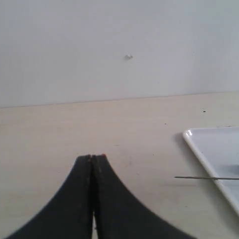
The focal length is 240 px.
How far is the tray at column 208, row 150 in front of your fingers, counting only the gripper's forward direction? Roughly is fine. Approx. 32 centimetres.
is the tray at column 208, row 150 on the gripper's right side yes
